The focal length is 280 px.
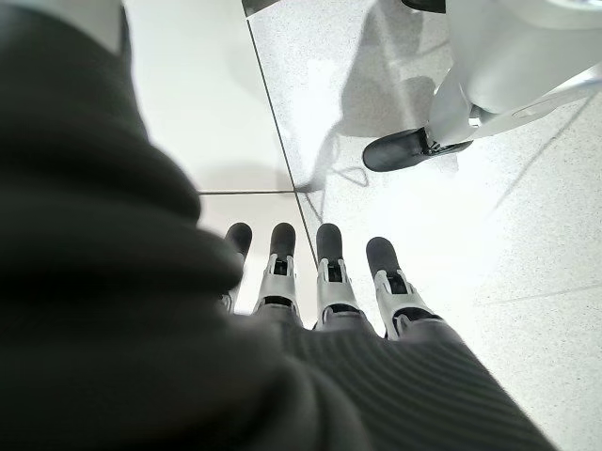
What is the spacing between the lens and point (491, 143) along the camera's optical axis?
0.472m

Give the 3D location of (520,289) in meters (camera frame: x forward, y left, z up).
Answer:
(0.476, -0.415, -0.106)

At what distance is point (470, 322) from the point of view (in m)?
0.502

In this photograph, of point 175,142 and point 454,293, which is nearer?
point 175,142

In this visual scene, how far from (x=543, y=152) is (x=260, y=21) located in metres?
0.562

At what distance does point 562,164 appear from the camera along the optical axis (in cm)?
44.4

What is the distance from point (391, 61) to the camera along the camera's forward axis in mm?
504

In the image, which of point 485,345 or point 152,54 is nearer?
point 152,54

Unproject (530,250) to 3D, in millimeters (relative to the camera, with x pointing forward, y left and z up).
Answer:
(467, -423, -38)

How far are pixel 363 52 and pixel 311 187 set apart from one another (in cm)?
26.3

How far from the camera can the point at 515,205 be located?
0.468 metres

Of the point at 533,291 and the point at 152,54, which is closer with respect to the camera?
the point at 152,54

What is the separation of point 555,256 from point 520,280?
0.065 metres

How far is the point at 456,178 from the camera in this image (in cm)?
49.2

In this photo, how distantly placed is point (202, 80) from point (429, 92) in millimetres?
399

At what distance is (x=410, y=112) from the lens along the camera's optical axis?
502mm

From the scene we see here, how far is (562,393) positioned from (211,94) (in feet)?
2.426

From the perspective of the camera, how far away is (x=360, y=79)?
20.52 inches

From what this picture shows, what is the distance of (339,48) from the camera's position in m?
0.525

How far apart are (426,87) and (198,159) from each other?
1.456 feet

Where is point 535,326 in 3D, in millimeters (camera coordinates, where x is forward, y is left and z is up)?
(474, -441, -169)
